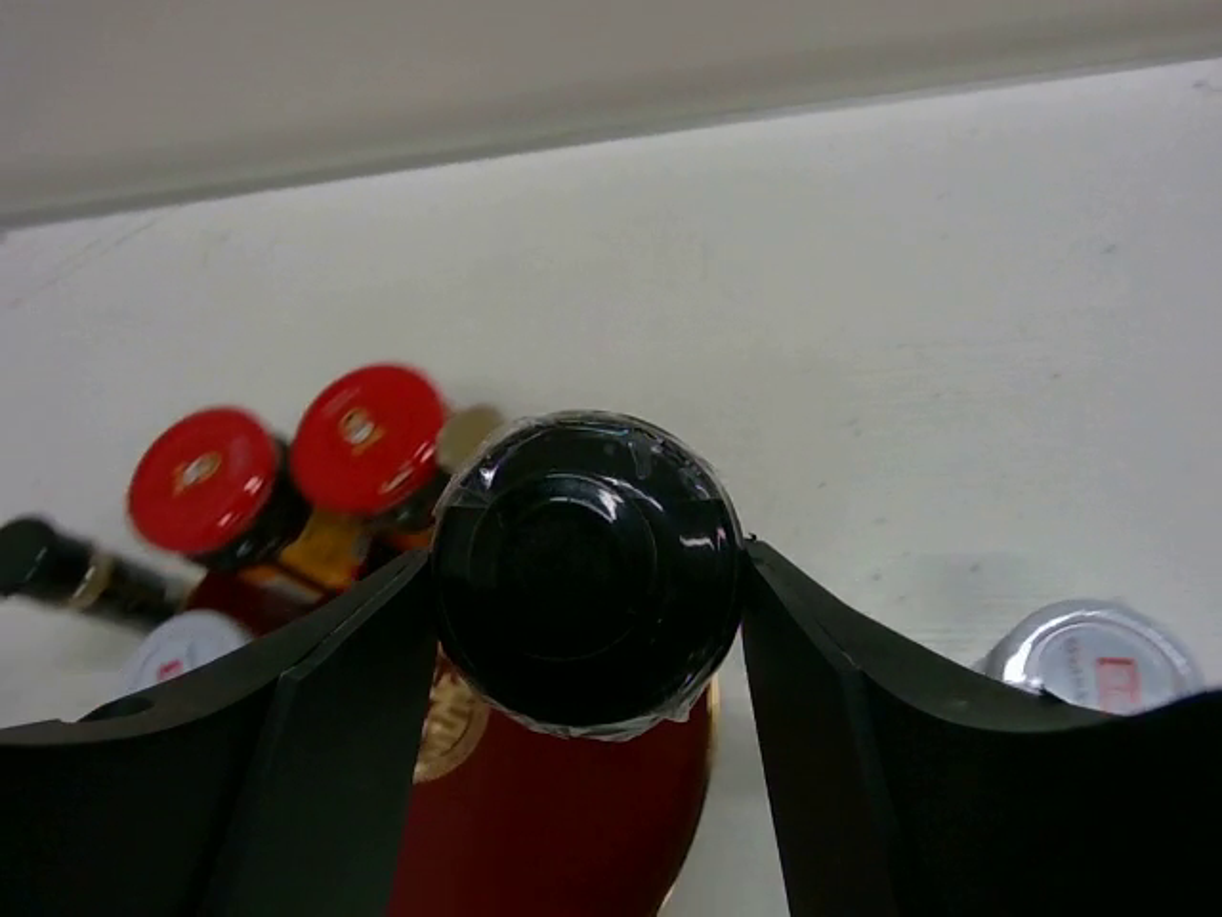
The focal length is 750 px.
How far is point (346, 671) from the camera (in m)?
0.096
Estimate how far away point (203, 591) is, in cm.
41.7
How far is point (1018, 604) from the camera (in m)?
0.347
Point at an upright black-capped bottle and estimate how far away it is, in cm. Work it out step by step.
Position in the image: (573, 545)
Opposite edges: (567, 737), (605, 412)
Apparent span = √((605 − 567)² + (737 − 412)²) = 327 px
True span ≈ 5.7 cm
Depth = focal length × true span ÷ apparent span = 750 × 5.7 ÷ 327 = 13.1 cm
